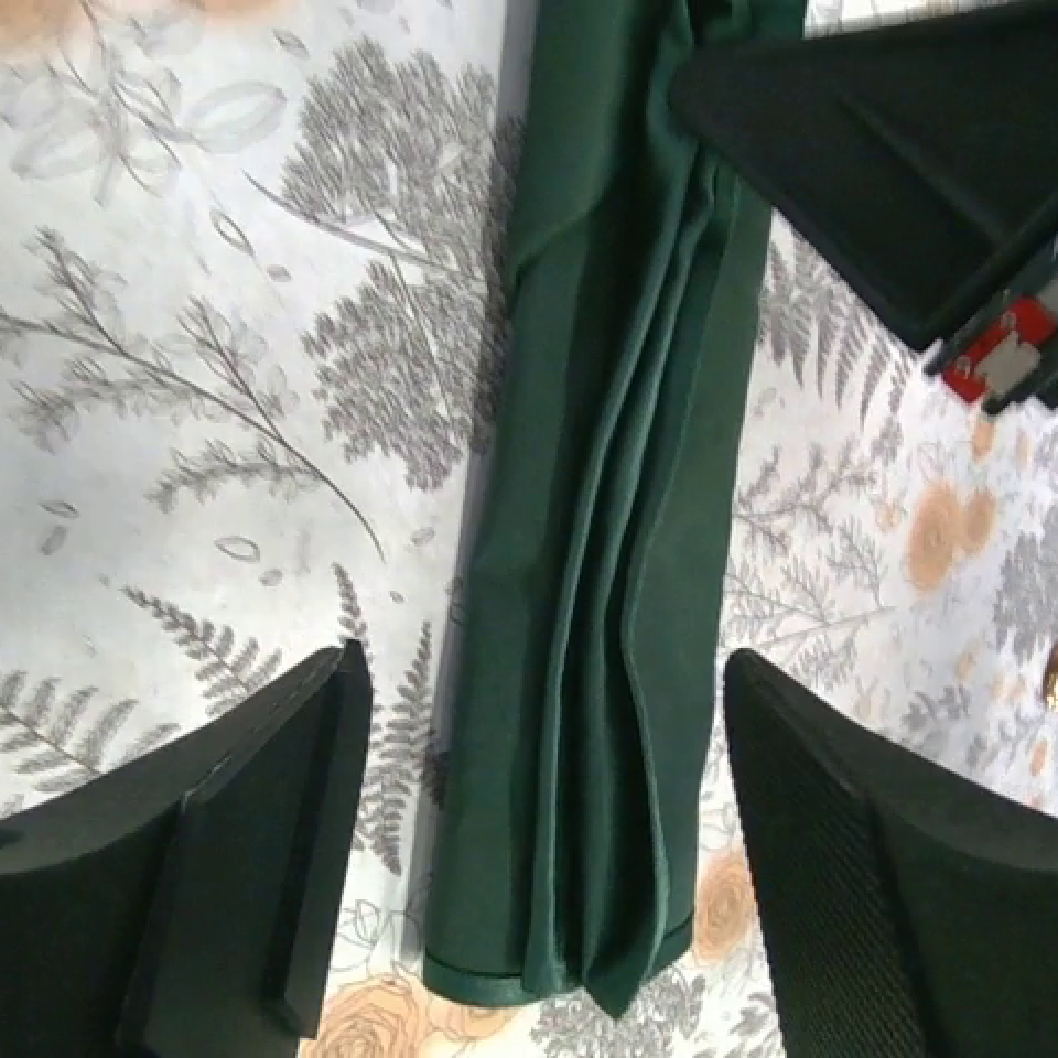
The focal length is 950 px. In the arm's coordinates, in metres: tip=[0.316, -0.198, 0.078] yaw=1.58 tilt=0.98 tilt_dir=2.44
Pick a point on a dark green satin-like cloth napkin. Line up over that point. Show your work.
Dark green satin-like cloth napkin: at (565, 858)
Where the gripper would land: (315, 583)
Gap right in the image ≈ 0.054 m
Gap up in the image ≈ -0.078 m
Image right, in the arm's axes = (cos(yaw), sin(yaw)) = (cos(1.58), sin(1.58)) = (-0.009, 1.000)
Image up, in the arm's axes = (-sin(yaw), cos(yaw)) = (-1.000, -0.009)
Move = gap right × image right + gap up × image up = 0.054 × (-0.009, 1.000) + (-0.078) × (-1.000, -0.009) = (0.078, 0.055) m
Goal = tip + move = (0.316, -0.198) + (0.078, 0.055) = (0.394, -0.143) m
Distance to move = √(0.078² + 0.055²) = 0.095 m
Already lined up (within 0.02 m)? 0.095 ≥ 0.02, so no
